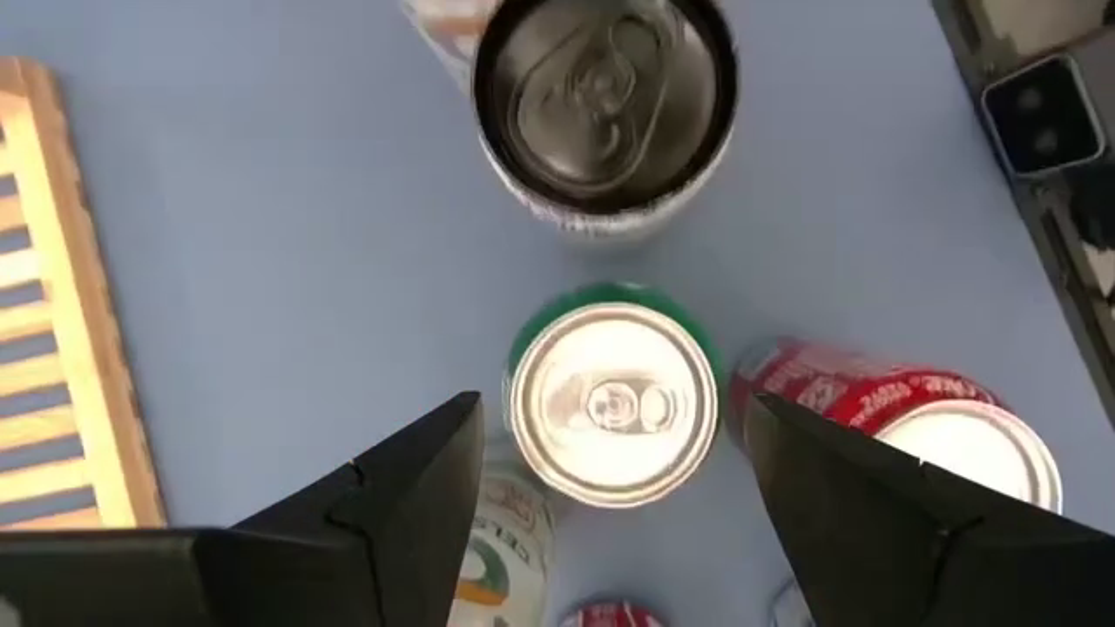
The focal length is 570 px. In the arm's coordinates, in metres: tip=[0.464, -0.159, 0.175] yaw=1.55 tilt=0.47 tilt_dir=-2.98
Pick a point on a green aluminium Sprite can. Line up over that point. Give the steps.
Green aluminium Sprite can: pixel (610, 382)
Where the gripper would land: (615, 409)
Offset right in the picture ~ -0.001 m
Offset up in the picture ~ 0.007 m
Picture right, in the arm's axes = (cos(yaw), sin(yaw)) = (cos(1.55), sin(1.55)) = (0.021, 1.000)
Picture up, in the arm's axes = (-sin(yaw), cos(yaw)) = (-1.000, 0.021)
Move = offset right * picture right + offset up * picture up = -0.001 * (0.021, 1.000) + 0.007 * (-1.000, 0.021) = (-0.007, -0.001) m
New position = tip + move = (0.464, -0.159) + (-0.007, -0.001) = (0.457, -0.160) m
Distance to move = sqrt((-0.007)**2 + (-0.001)**2) = 0.007 m
Lined up before the move (within 0.02 m)? 0.007 < 0.02, so yes
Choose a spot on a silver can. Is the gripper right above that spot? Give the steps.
Silver can: pixel (605, 86)
Where the gripper would land: (615, 409)
Offset right in the picture ~ -0.001 m
Offset up in the picture ~ 0.067 m
Picture right, in the arm's axes = (cos(yaw), sin(yaw)) = (cos(1.55), sin(1.55)) = (0.021, 1.000)
Picture up, in the arm's axes = (-sin(yaw), cos(yaw)) = (-1.000, 0.021)
Move = offset right * picture right + offset up * picture up = -0.001 * (0.021, 1.000) + 0.067 * (-1.000, 0.021) = (-0.067, 0.000) m
New position = tip + move = (0.464, -0.159) + (-0.067, 0.000) = (0.397, -0.159) m
Distance to move = sqrt((-0.067)**2 + 0.000**2) = 0.067 m
Lined up (within 0.02 m)? 0.067 >= 0.02, so no
